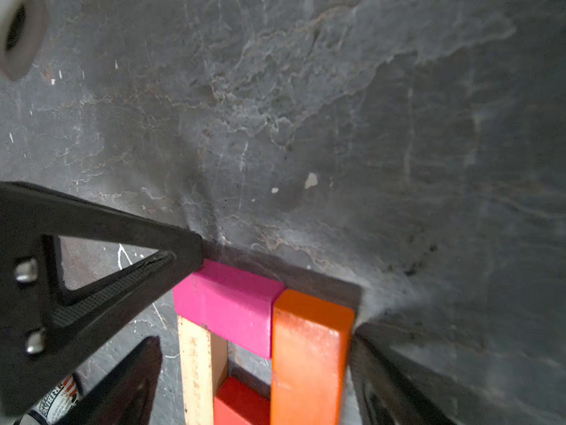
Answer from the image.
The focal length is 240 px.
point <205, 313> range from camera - 4.5 inches
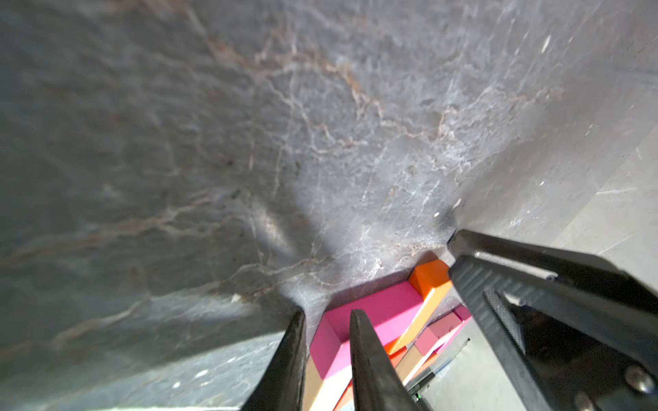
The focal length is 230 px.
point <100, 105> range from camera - 1.3 inches
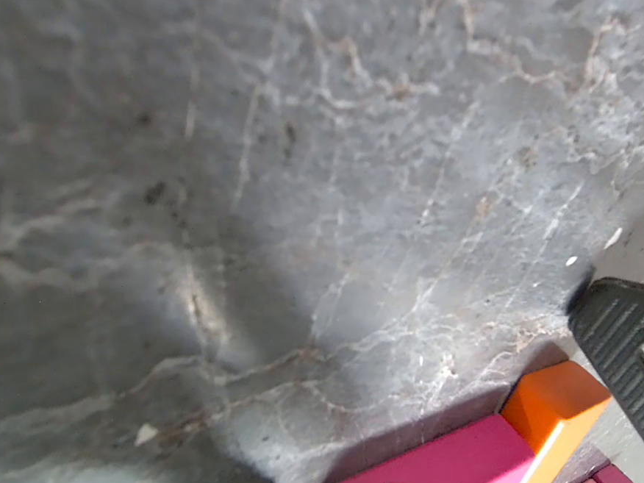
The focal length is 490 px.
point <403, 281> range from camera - 3.2 inches
